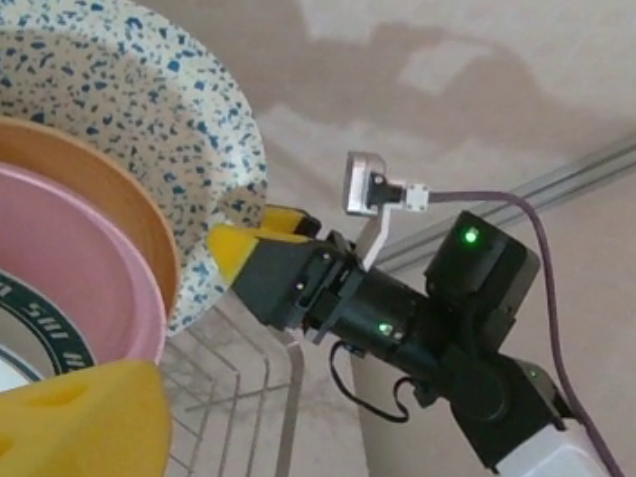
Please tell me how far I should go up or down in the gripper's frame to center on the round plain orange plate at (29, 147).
3.4 inches down
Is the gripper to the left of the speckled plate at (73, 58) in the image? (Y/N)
N
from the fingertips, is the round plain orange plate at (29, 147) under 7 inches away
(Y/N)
N
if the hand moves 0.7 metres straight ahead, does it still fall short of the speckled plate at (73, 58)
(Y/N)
N
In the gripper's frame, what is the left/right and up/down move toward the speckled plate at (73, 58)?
8.3 inches left; 2.7 inches down
